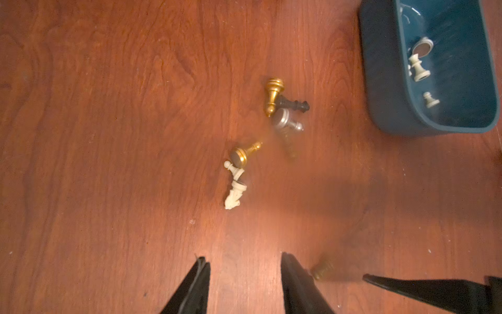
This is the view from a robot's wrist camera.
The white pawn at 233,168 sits 12 cm from the gripper's fingertips.
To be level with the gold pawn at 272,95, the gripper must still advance 18 cm.
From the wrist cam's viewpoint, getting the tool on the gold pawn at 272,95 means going up.
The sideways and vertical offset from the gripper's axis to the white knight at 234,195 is 2 cm to the left and 4 cm down.
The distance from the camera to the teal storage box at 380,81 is 24 cm.
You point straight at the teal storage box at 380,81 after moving 18 cm to the right and 7 cm up.
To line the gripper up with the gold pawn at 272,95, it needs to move 3 cm to the right.
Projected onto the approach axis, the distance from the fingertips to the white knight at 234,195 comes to 10 cm.
